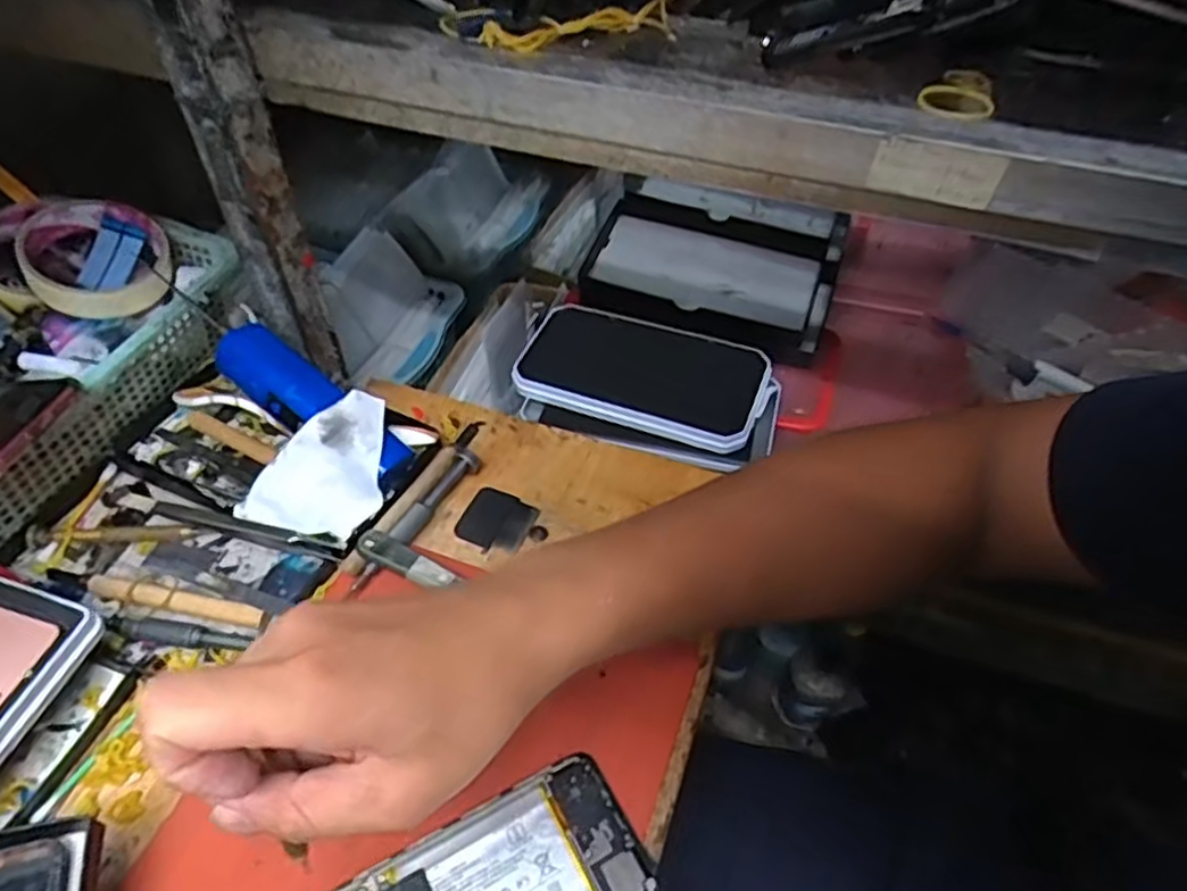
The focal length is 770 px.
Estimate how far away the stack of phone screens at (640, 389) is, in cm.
56.2
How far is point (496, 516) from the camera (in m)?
0.46
